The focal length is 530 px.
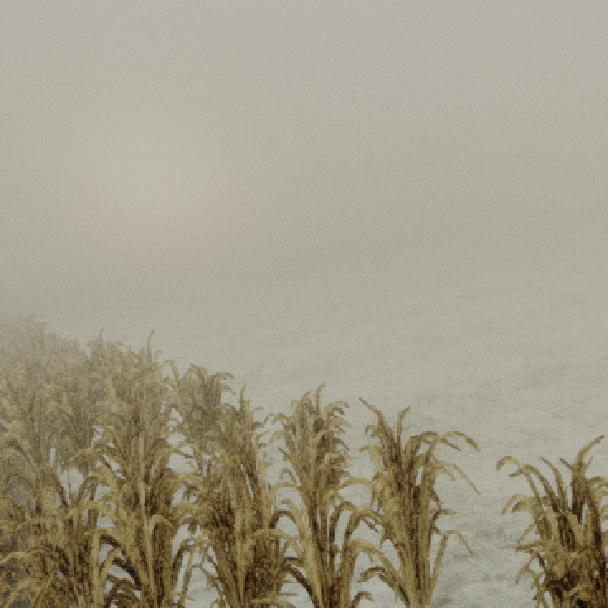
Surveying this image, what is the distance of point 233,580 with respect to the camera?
13.0 ft

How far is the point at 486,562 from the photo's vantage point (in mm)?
4875

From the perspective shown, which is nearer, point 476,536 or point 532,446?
point 476,536

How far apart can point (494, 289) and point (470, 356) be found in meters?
10.6

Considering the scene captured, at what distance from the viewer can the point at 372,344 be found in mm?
15690

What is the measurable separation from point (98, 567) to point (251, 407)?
769 centimetres

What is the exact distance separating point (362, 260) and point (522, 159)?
3125 centimetres

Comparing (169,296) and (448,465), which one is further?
(169,296)

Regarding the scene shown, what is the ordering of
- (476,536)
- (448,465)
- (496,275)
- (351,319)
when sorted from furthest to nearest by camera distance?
(496,275) > (351,319) > (476,536) > (448,465)

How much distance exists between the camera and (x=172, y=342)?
22.9 m

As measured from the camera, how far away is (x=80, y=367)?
11.2 meters

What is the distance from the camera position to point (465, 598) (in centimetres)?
443

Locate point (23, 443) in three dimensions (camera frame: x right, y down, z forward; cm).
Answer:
(-398, 203, 757)

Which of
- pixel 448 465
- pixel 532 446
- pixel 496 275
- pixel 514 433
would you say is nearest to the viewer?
pixel 448 465

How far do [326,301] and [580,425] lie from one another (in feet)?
67.3

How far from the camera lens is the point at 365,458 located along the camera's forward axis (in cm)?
775

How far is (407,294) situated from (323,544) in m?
22.2

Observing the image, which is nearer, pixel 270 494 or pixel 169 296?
pixel 270 494

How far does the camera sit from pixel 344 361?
1423cm

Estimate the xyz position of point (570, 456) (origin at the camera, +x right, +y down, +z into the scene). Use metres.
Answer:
(3.57, 2.05, 6.70)

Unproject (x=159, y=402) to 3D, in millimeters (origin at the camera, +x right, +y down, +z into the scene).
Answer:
(-2207, 1552, 8139)
